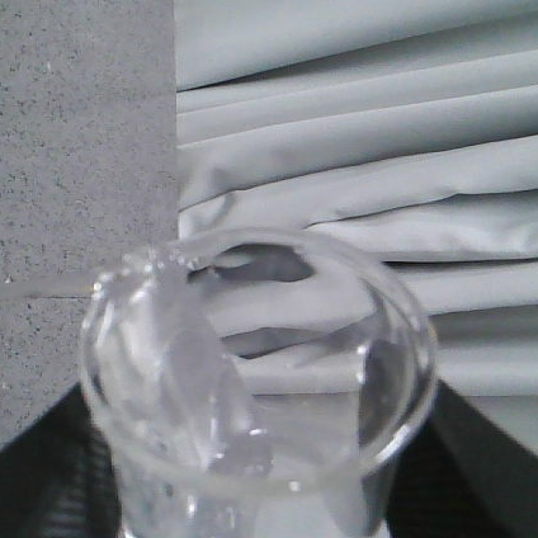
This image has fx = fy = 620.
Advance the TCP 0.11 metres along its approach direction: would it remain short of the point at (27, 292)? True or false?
True.
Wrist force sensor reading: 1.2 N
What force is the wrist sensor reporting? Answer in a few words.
1.2 N
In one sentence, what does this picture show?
A clear, round-rimmed container is seen close up between dark, blurry shapes, with a speckled grey surface and folded pale grey fabric behind it.
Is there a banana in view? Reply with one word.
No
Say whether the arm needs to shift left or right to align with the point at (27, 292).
Left, as far as I can tell.
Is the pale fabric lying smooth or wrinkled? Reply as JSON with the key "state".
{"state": "wrinkled"}
